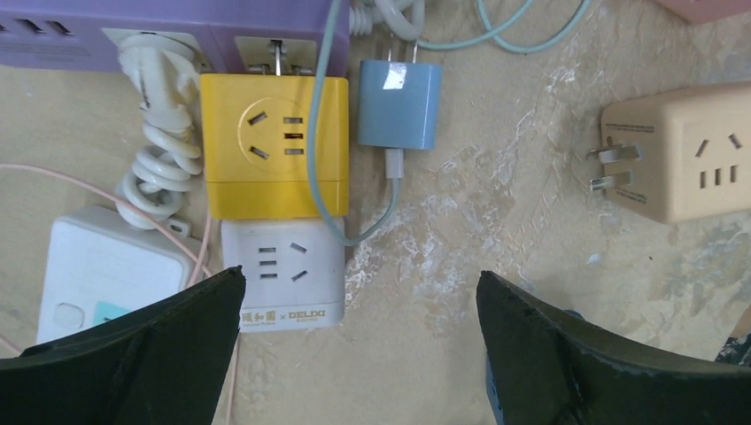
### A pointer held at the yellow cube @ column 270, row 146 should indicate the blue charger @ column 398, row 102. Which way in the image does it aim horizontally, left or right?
Right.

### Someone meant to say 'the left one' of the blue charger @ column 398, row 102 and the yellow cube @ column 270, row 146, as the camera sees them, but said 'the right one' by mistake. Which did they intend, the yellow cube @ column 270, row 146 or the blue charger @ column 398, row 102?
The yellow cube.

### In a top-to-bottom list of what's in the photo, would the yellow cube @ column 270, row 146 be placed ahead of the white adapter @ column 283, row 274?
Yes.

